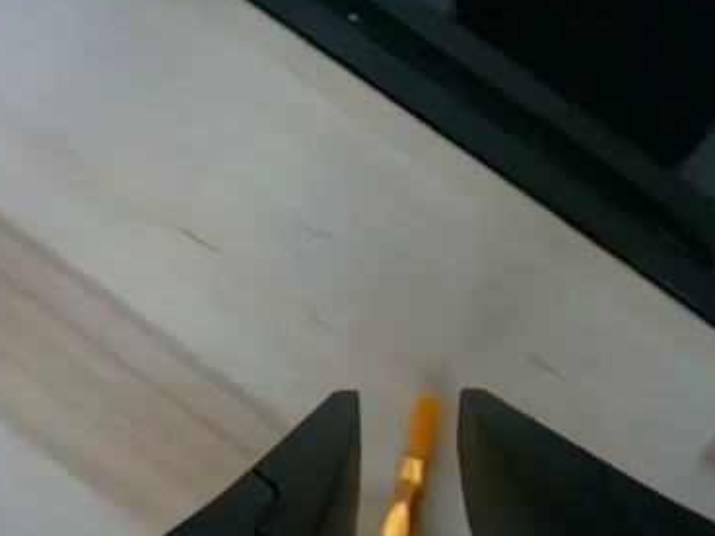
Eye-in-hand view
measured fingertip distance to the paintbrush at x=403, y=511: 2 centimetres
